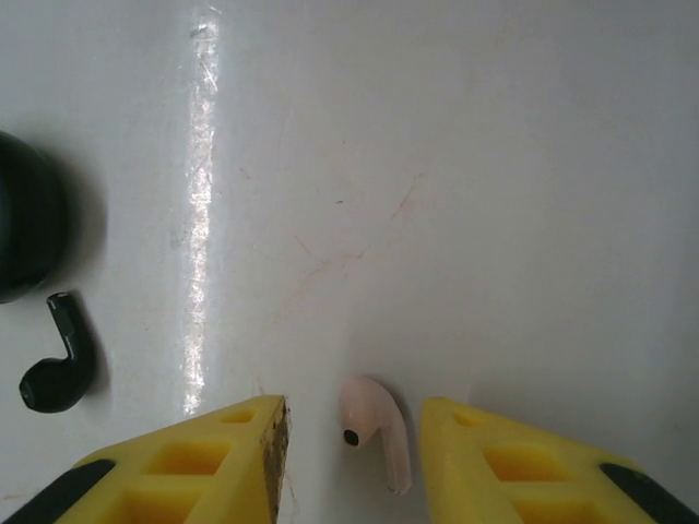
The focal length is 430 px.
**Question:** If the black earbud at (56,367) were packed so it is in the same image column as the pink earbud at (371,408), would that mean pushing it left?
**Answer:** no

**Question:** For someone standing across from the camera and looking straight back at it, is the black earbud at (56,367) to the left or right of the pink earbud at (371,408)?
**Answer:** right

